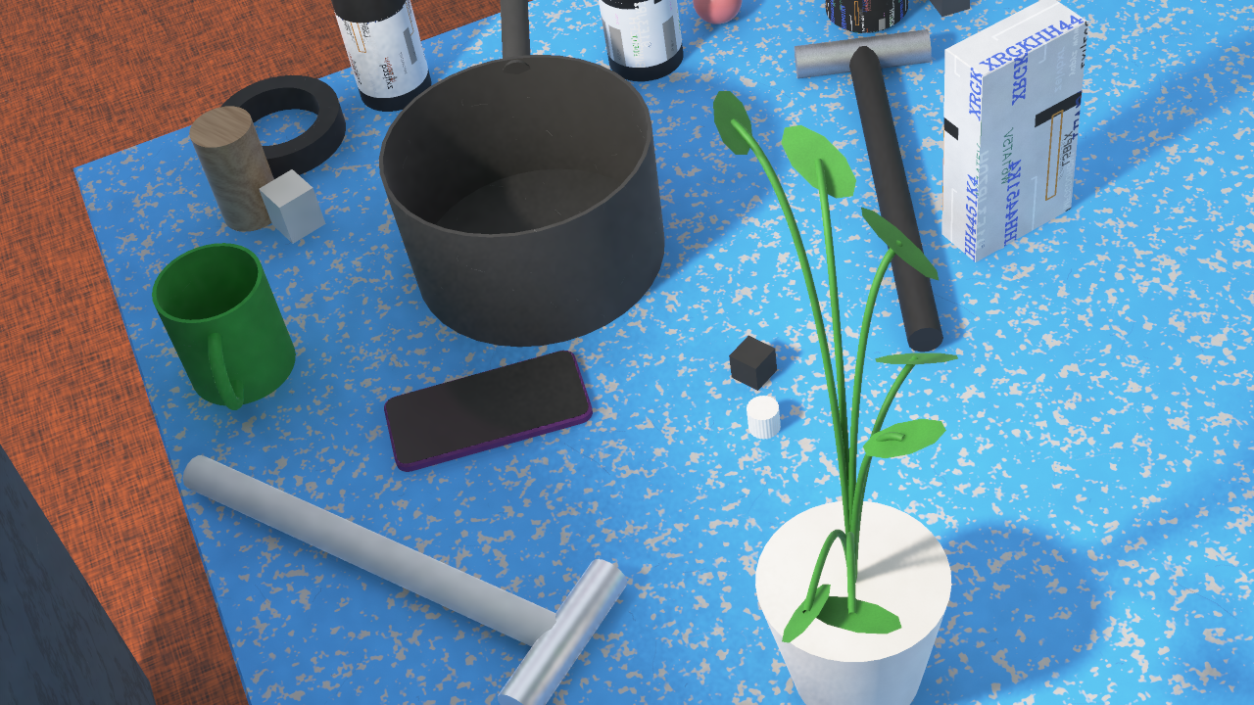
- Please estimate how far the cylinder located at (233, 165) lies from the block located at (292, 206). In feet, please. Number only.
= 0.2
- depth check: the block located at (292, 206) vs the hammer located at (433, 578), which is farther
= block
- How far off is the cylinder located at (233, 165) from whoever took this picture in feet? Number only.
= 4.3
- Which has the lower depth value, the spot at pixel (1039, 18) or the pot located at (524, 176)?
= spot at pixel (1039, 18)
